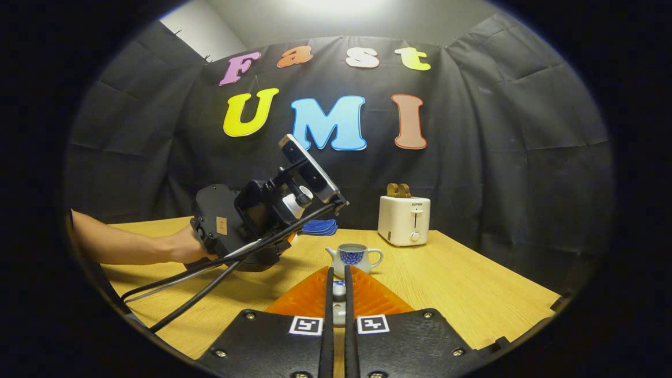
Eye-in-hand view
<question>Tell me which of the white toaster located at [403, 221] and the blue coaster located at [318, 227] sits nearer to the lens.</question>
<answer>white toaster</answer>
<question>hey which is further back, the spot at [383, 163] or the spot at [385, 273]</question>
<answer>spot at [383, 163]</answer>
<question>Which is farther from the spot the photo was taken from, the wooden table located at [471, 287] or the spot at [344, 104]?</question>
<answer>spot at [344, 104]</answer>
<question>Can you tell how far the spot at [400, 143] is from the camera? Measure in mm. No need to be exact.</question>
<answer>736</answer>
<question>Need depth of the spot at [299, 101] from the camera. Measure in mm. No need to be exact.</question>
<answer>800</answer>
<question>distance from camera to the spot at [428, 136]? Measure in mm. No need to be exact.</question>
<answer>724</answer>
